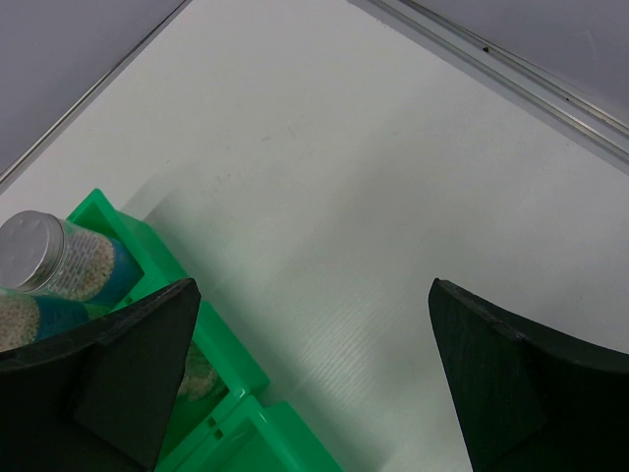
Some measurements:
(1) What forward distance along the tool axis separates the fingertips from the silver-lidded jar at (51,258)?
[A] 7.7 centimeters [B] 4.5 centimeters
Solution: [A]
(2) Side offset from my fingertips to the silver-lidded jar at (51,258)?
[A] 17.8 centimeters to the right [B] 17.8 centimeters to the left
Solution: [B]
